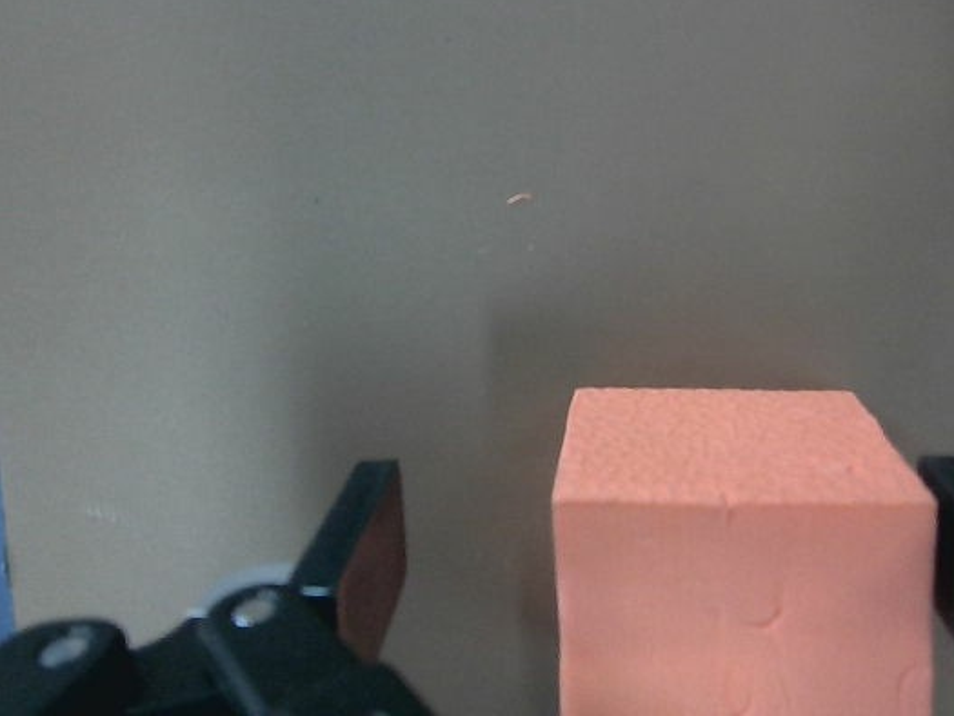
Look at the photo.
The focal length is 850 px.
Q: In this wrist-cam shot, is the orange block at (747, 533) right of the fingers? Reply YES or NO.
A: YES
